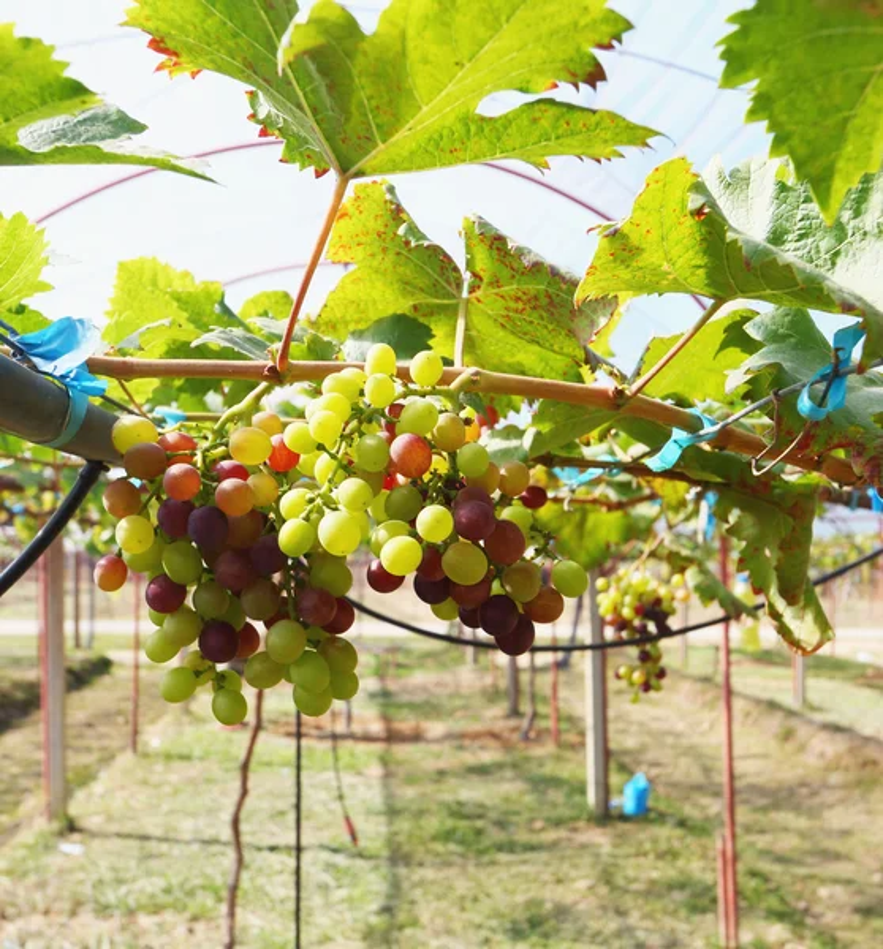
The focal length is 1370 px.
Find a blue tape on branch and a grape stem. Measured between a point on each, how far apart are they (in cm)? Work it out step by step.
Blue tape on branch: pixel (833, 372), depth ≈ 61.4 cm
Grape stem: pixel (310, 272), depth ≈ 62.9 cm
Difference in the image plane ≈ 24.0 cm
Depth difference = 62.9 − 61.4 = 1.5 cm
Straight-line distance = √(difference in the image plane² + depth difference²) = √(24.0² + 1.5²) = 24.0 cm
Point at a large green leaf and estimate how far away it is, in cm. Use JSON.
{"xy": [432, 290], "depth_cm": 79.2}
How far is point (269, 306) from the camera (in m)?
1.013
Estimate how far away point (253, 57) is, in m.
0.583
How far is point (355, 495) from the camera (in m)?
0.592
